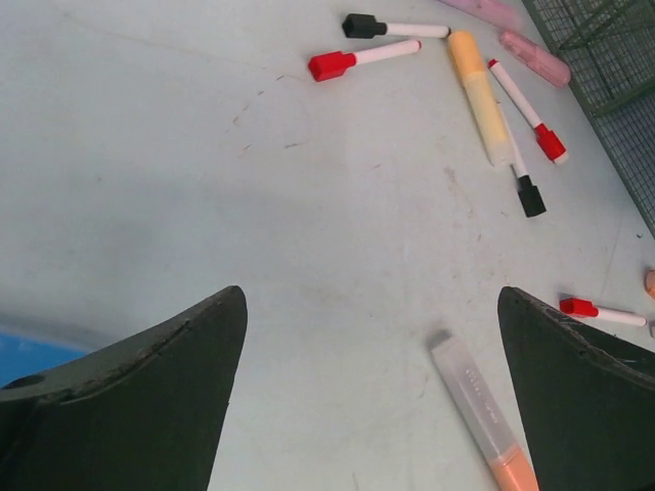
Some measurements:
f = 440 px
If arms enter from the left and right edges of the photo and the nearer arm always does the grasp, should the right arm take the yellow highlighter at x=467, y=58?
Yes.
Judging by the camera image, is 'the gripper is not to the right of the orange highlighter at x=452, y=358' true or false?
True.
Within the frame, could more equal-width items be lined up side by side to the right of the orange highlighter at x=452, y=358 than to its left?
No.
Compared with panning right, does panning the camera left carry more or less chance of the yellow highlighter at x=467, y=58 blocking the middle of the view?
Less.
